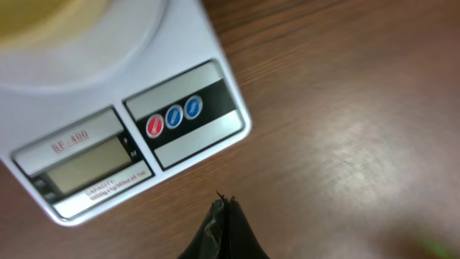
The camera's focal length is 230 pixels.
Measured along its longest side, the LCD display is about 4.9 cm.
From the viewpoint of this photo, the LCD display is 15.5 cm away.
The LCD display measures 1.9 cm across.
